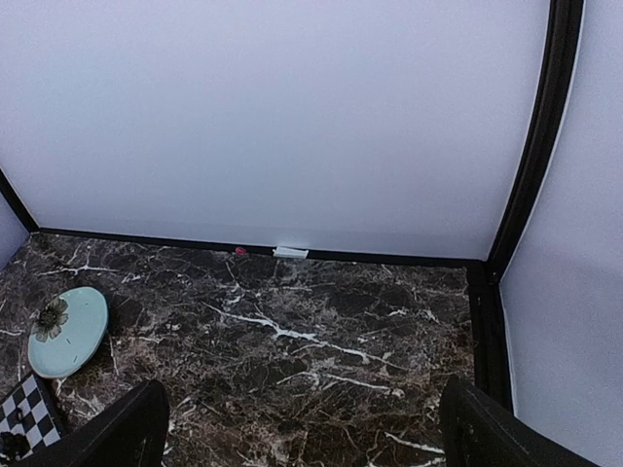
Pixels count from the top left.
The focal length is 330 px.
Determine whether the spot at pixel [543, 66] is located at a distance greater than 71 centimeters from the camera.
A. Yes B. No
B. No
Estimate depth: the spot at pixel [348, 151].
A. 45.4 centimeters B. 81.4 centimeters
A. 45.4 centimeters
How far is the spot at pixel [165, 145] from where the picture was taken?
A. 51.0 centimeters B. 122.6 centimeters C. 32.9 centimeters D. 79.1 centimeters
A. 51.0 centimeters
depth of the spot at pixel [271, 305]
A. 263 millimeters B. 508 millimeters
B. 508 millimeters
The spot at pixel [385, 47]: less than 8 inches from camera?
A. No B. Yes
A. No
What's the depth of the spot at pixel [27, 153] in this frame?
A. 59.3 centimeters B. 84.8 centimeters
A. 59.3 centimeters
